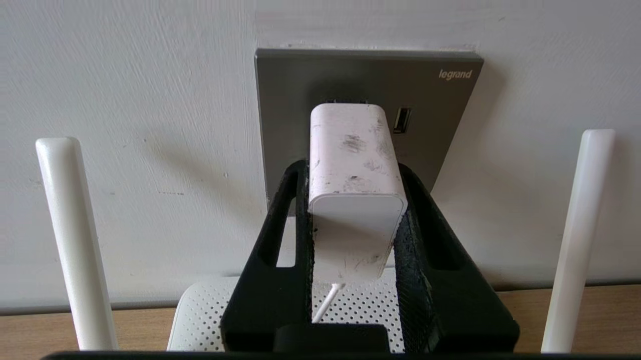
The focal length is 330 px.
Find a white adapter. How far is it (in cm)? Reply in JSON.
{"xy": [357, 193], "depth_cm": 9.6}
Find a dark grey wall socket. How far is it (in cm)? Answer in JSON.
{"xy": [417, 83], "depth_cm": 12.8}
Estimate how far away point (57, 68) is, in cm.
12.3
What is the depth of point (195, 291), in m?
0.21
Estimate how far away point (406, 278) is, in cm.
9.3
